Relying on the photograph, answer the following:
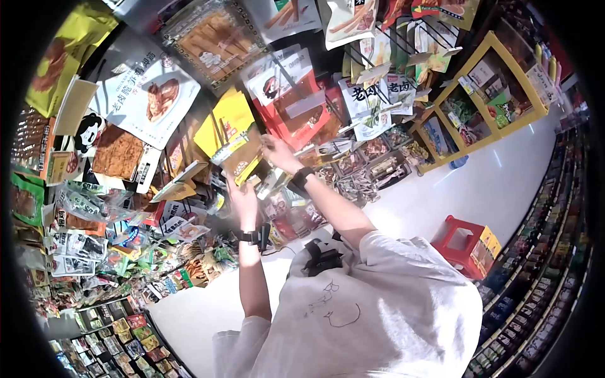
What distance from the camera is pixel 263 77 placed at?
38.2 cm

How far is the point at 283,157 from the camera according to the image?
49.6 centimetres

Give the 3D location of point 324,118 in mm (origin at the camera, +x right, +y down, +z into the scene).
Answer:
(65, -247, 608)

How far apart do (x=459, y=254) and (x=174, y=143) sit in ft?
6.24

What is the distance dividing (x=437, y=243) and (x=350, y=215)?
1233mm

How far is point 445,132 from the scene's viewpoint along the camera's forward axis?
934 millimetres

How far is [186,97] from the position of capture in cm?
29.2

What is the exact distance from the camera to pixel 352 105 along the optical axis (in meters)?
0.67

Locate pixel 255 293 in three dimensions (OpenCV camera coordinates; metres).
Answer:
(-0.119, 0.239, 0.406)

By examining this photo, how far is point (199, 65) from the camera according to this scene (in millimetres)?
242

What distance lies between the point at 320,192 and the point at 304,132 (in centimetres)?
23.1

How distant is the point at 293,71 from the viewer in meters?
0.42

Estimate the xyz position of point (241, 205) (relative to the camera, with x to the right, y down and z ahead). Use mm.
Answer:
(-157, 31, 458)

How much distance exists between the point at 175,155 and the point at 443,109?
1.18m

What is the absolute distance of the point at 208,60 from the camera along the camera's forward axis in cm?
23.9

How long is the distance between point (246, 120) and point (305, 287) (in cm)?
42.4

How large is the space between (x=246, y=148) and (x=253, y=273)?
336 millimetres

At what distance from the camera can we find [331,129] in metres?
0.75
